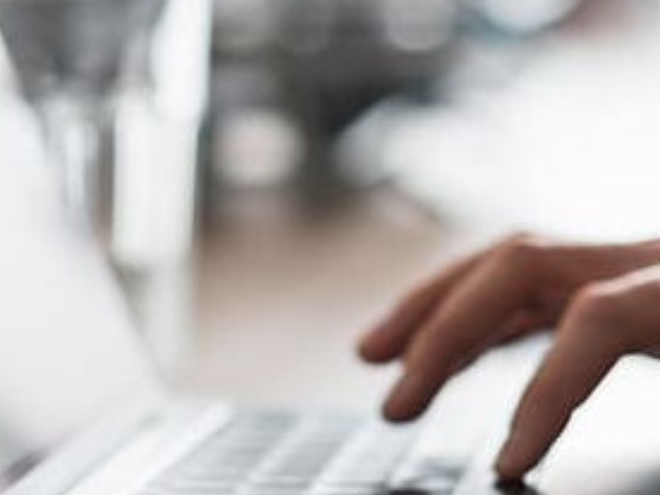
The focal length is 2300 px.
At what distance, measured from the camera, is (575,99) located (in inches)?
95.7

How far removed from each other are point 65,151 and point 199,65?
20cm

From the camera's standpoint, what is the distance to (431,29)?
194 centimetres

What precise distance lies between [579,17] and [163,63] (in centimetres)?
212

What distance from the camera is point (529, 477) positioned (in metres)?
0.68

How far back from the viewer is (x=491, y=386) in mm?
876

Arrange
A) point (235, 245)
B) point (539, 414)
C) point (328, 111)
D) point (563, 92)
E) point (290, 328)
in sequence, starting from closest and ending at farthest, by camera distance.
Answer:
point (539, 414)
point (290, 328)
point (235, 245)
point (328, 111)
point (563, 92)

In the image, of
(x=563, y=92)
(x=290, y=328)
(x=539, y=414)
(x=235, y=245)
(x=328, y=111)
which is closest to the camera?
(x=539, y=414)

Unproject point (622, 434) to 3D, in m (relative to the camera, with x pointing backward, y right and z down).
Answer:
(-0.74, 0.09, 0.06)

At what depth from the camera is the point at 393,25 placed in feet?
5.98

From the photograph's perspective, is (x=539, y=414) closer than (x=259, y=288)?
Yes

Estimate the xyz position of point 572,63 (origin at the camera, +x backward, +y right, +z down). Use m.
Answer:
(-2.86, 0.30, -0.23)

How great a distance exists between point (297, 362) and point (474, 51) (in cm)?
97

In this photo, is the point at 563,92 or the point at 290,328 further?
the point at 563,92

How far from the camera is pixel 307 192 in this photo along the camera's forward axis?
163cm

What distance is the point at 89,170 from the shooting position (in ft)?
3.24

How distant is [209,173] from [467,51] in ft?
1.27

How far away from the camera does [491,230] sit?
1.41 m

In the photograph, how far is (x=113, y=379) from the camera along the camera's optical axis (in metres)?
0.85

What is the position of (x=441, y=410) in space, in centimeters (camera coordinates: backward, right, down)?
(-83, 4, 6)

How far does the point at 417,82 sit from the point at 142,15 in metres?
0.79

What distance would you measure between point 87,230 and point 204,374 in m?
0.10

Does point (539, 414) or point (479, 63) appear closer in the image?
point (539, 414)
